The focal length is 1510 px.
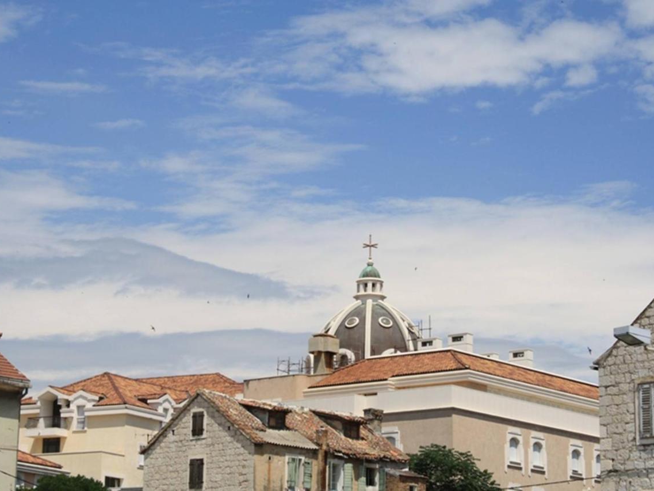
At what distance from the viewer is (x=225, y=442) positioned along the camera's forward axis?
6977 centimetres

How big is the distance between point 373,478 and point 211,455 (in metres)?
8.67

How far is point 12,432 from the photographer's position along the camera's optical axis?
62.4 m

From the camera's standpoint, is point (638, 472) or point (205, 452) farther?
point (205, 452)

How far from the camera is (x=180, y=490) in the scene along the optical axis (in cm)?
7109

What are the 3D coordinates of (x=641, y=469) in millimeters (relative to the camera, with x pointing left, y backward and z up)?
(-10557, -50610, -7521)

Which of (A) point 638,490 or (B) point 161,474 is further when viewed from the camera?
(B) point 161,474

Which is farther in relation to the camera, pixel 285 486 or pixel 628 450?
pixel 285 486

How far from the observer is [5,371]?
6315 centimetres

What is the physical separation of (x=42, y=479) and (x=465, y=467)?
21687 mm

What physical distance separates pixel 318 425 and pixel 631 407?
25.6m

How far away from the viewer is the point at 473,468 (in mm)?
78280

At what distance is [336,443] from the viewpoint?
73.5m

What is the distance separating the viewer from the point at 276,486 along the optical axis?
69261 millimetres

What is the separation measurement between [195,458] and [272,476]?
4159mm

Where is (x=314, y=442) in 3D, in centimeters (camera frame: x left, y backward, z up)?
(58, -7207, -943)

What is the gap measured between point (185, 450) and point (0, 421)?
39.2 ft

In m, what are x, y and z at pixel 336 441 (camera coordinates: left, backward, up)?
(-0.45, -73.81, -9.58)

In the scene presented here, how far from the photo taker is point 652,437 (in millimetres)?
50609

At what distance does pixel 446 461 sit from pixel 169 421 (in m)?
15.0

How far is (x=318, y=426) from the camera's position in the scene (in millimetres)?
74377
